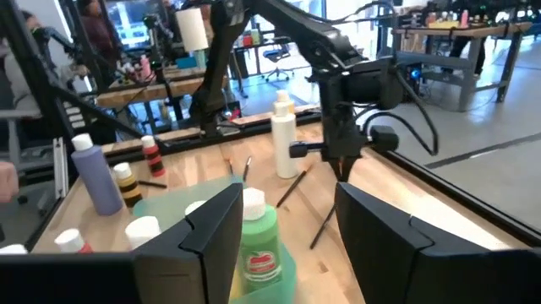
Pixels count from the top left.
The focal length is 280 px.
The sideways correction needed to align the end effector with the handle at (319, 231) is 7.1 centimetres right.
Ignoring sideways offset, the handle at (319, 231) is ahead of the fingertips along the approach axis by 27.5 centimetres.
